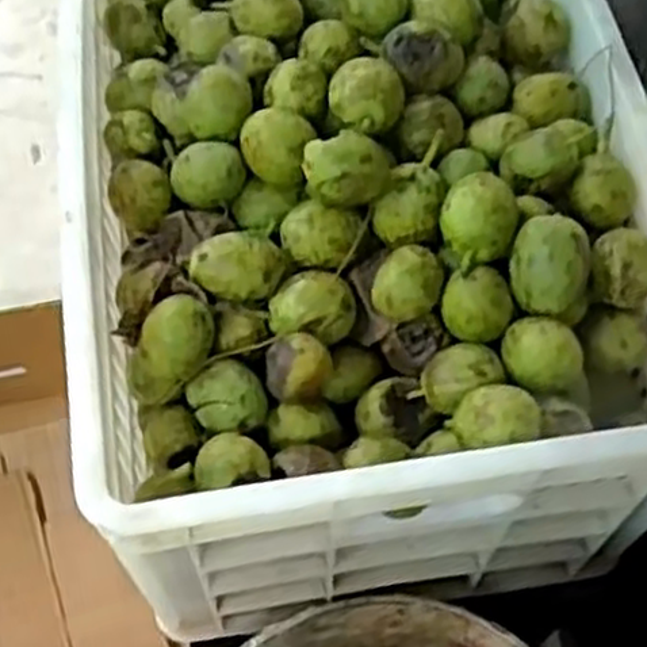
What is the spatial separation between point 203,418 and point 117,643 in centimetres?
48.2

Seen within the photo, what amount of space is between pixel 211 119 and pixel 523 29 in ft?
0.790

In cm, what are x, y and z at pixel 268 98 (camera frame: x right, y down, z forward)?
(-3.5, -14.5, 62.4)

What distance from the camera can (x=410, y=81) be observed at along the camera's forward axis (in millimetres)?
635

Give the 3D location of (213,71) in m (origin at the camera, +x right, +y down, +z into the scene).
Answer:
(-0.071, -0.162, 0.620)

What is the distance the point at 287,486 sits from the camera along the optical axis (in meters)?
0.503

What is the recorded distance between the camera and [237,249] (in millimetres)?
582

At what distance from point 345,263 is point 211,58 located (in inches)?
7.62

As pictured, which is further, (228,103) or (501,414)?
(228,103)

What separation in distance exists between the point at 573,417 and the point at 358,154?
0.641 feet

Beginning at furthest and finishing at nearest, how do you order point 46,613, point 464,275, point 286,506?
1. point 46,613
2. point 464,275
3. point 286,506

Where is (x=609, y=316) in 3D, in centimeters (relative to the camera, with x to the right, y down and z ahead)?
(17.9, -0.5, 60.1)

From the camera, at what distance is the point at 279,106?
24.25 inches

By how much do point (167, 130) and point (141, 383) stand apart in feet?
0.584

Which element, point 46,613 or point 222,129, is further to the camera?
point 46,613

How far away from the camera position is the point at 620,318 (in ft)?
1.966

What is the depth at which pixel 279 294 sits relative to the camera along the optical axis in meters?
0.597

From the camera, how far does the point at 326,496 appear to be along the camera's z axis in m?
0.503

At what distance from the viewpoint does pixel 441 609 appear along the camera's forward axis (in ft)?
2.245

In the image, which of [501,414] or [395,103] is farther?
[395,103]

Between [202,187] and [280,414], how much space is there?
0.151 metres

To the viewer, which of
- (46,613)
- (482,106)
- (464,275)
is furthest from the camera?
(46,613)

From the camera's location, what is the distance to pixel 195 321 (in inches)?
22.21
